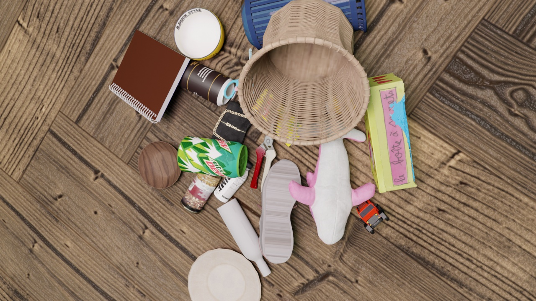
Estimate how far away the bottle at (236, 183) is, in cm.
92.5
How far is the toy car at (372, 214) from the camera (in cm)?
82.8
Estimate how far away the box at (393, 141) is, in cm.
78.0
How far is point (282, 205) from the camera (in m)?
0.84
